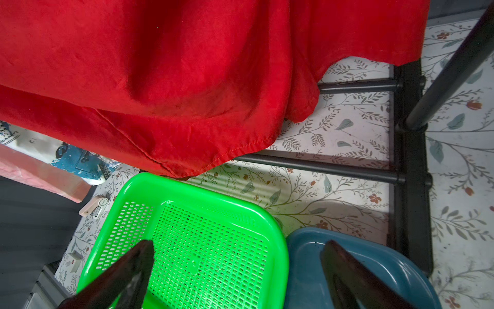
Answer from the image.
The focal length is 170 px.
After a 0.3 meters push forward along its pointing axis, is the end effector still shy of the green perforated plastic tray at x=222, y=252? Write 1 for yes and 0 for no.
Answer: 0
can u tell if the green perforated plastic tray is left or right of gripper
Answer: Left.
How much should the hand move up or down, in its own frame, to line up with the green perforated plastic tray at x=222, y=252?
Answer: 0.228 meters down.
